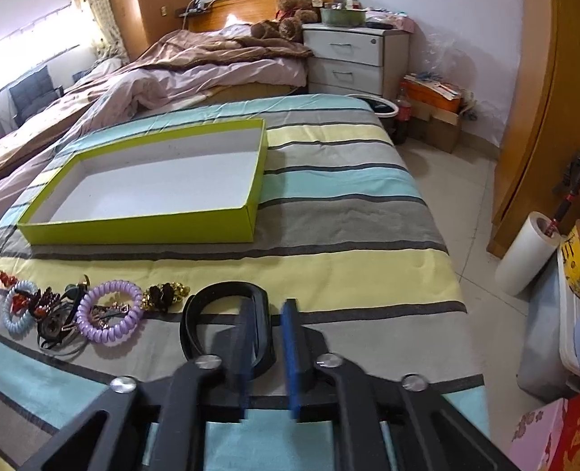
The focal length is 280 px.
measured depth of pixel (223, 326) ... 0.157 metres
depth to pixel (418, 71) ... 1.167 metres
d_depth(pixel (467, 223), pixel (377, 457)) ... 0.854 metres
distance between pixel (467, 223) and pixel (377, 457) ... 1.084 metres
